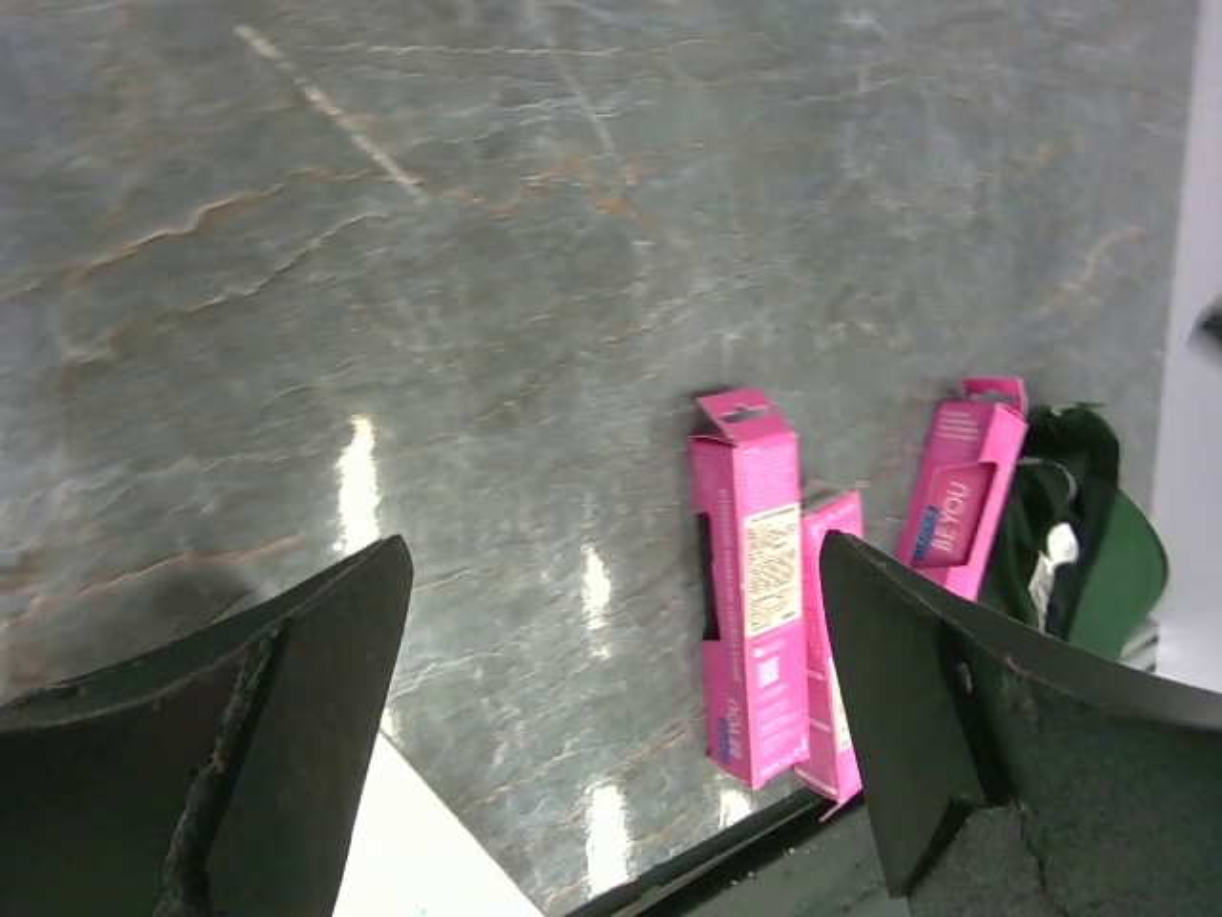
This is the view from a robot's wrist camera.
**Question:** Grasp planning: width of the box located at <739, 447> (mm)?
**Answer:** approximately 42 mm

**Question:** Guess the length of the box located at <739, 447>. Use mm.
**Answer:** approximately 177 mm

